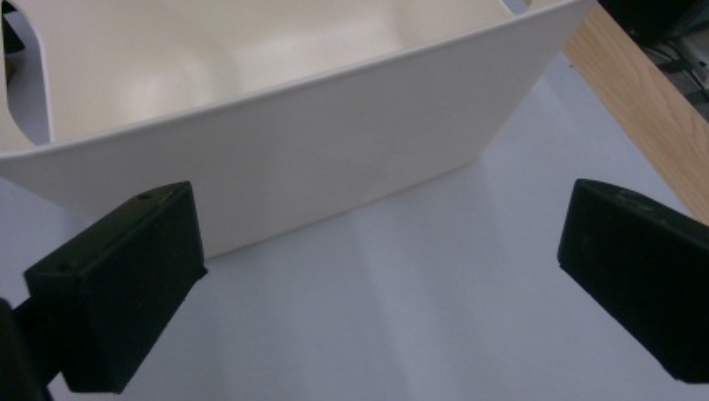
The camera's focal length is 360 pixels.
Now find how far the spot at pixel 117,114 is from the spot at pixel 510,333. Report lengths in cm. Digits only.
28.8
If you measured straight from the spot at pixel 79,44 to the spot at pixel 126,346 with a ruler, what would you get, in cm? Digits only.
22.5
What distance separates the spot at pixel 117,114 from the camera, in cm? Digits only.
23.7
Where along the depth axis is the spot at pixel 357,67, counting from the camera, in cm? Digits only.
11.3
